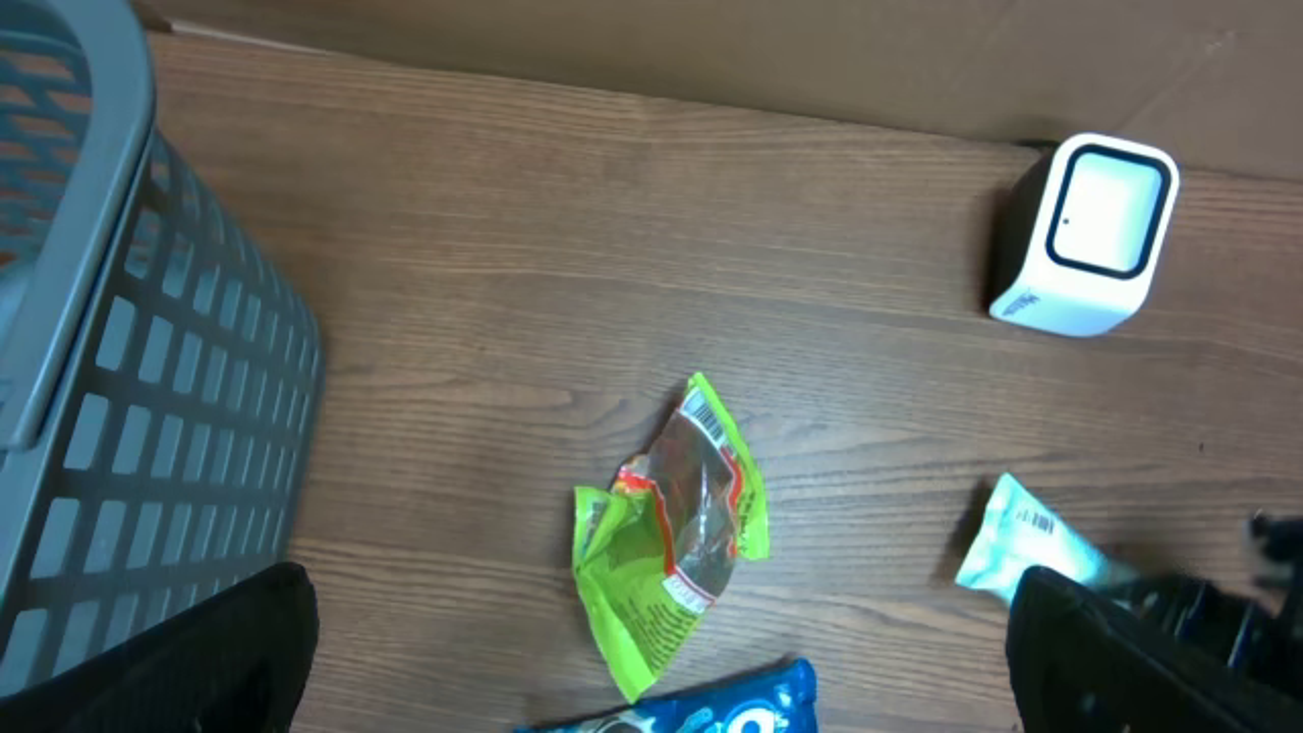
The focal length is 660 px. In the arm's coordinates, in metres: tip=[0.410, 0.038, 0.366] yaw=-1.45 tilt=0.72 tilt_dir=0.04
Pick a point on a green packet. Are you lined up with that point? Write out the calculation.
Green packet: at (666, 528)
Going straight down, the gripper lands at: (612, 559)
Error right in the image ≈ 0.033 m
Error up in the image ≈ 0.019 m
Image right, in the arm's axes = (cos(yaw), sin(yaw)) = (cos(-1.45), sin(-1.45)) = (0.121, -0.993)
Image up, in the arm's axes = (-sin(yaw), cos(yaw)) = (0.993, 0.121)
Move = error right × image right + error up × image up = 0.033 × (0.121, -0.993) + 0.019 × (0.993, 0.121) = (0.023, -0.030) m
Target = tip + move = (0.410, 0.038) + (0.023, -0.030) = (0.433, 0.008) m
Length of the move = √(0.023² + (-0.030)²) = 0.038 m
Lined up (within 0.02 m)? 0.038 ≥ 0.02, so no
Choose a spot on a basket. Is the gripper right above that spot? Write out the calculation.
Basket: at (159, 343)
Going straight down, the gripper lands at: (612, 559)
Error right in the image ≈ -0.191 m
Error up in the image ≈ 0.086 m
Image right, in the arm's axes = (cos(yaw), sin(yaw)) = (cos(-1.45), sin(-1.45)) = (0.121, -0.993)
Image up, in the arm's axes = (-sin(yaw), cos(yaw)) = (0.993, 0.121)
Move = error right × image right + error up × image up = -0.191 × (0.121, -0.993) + 0.086 × (0.993, 0.121) = (0.062, 0.200) m
Target = tip + move = (0.410, 0.038) + (0.062, 0.200) = (0.472, 0.238) m
Length of the move = √(0.062² + 0.200²) = 0.209 m
Lined up (within 0.02 m)? 0.209 ≥ 0.02, so no
